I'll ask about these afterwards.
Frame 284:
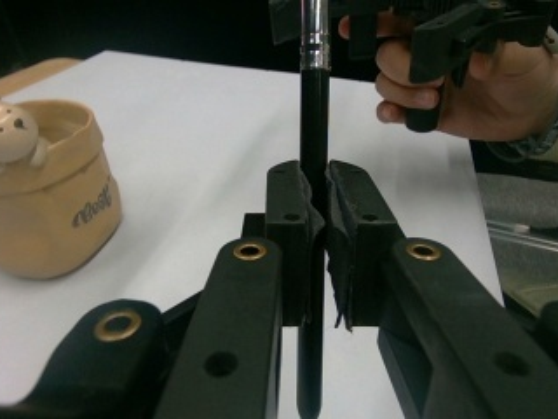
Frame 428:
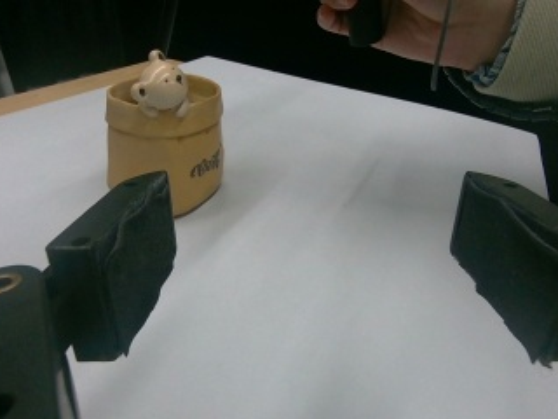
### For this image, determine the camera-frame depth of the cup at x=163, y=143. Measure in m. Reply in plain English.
Roughly 0.233 meters from the viewpoint.

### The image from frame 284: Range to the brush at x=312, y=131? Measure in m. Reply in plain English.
I'd estimate 0.091 meters.

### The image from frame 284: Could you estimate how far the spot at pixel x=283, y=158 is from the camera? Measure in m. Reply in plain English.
It's roughly 0.340 meters from the lens.

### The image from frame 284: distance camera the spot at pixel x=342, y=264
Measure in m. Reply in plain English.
Somewhere near 0.086 meters.

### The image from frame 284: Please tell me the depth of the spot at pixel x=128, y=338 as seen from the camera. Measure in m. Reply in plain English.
0.057 meters, roughly.

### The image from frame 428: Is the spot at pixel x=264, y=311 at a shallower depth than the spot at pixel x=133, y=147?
Yep

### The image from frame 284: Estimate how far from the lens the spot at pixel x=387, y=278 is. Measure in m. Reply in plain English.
0.076 meters.

